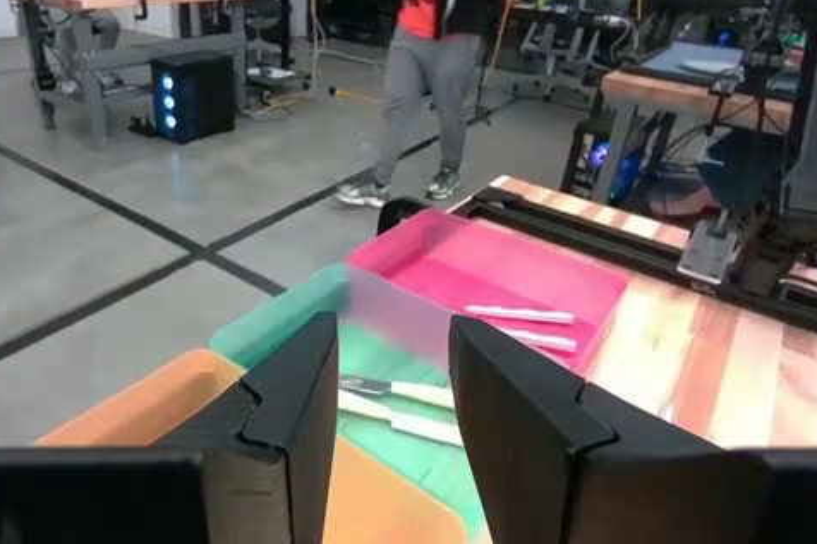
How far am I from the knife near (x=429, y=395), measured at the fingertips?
411 mm
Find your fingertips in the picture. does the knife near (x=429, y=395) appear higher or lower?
lower
